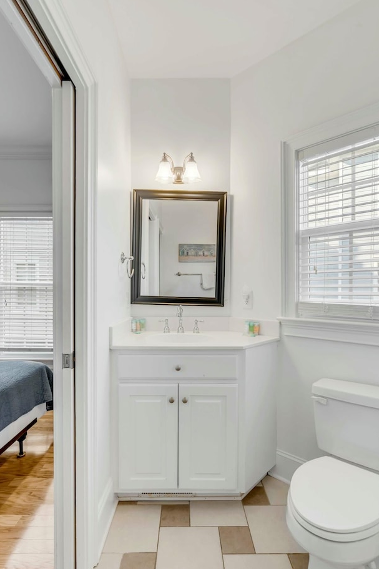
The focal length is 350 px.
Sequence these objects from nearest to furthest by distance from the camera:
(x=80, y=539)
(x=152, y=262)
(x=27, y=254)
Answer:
(x=80, y=539), (x=152, y=262), (x=27, y=254)

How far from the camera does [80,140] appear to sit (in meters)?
1.44

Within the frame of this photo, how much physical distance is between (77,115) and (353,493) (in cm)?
182

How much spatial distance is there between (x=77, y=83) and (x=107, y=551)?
2.03 m

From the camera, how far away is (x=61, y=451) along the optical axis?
56.1 inches

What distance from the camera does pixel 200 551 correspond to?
5.14ft

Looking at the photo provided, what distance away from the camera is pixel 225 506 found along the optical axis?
6.21 ft

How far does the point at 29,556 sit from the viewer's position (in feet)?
5.13

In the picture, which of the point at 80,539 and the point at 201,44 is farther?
the point at 201,44

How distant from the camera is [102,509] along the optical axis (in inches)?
64.1

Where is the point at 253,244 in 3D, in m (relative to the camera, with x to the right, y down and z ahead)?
(0.43, -0.27, 2.31)

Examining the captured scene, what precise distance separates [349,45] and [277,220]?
97 centimetres

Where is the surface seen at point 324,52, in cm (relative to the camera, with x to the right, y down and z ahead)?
(75, -129, 195)

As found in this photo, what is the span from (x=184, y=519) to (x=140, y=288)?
1379 mm

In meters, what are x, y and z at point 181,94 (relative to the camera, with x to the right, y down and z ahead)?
(-0.06, -1.34, 2.44)

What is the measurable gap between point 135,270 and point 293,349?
1.16m

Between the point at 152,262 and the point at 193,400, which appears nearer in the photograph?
the point at 193,400

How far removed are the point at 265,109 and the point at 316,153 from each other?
49 centimetres

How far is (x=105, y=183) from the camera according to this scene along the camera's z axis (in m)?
1.73

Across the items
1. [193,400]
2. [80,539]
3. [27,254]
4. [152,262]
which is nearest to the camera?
[80,539]

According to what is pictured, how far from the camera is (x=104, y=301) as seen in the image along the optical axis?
1730 mm

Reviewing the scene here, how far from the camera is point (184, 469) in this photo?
1855 millimetres

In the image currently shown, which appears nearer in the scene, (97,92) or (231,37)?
(97,92)
